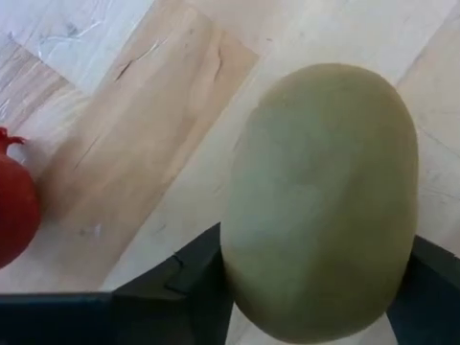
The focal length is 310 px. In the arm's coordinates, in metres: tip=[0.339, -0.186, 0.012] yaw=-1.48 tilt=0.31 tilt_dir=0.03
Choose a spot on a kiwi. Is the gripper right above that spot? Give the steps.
Kiwi: pixel (321, 195)
Where the gripper would land: (304, 229)
Gap right in the image ≈ -0.002 m
Gap up in the image ≈ 0.016 m
Image right, in the arm's axes = (cos(yaw), sin(yaw)) = (cos(-1.48), sin(-1.48)) = (0.091, -0.996)
Image up, in the arm's axes = (-sin(yaw), cos(yaw)) = (0.996, 0.091)
Move = gap right * image right + gap up * image up = -0.002 * (0.091, -0.996) + 0.016 * (0.996, 0.091) = (0.016, 0.003) m
Goal = tip + move = (0.339, -0.186) + (0.016, 0.003) = (0.355, -0.183) m
Distance to move = sqrt(0.016^2 + 0.003^2) = 0.016 m
Lined up (within 0.02 m)? 0.016 < 0.02, so yes
